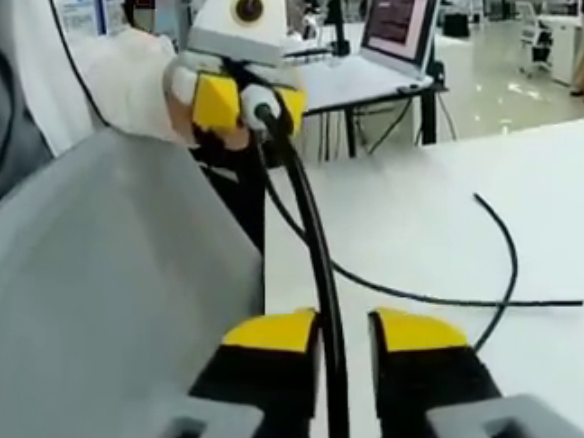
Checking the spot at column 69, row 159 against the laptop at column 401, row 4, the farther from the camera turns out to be the laptop at column 401, row 4.
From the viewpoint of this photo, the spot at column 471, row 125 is 2576 mm away.
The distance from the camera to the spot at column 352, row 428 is 285 mm.
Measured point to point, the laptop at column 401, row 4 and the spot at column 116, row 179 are 630 mm apart.
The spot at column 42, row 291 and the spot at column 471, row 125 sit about 2904 mm from each other.
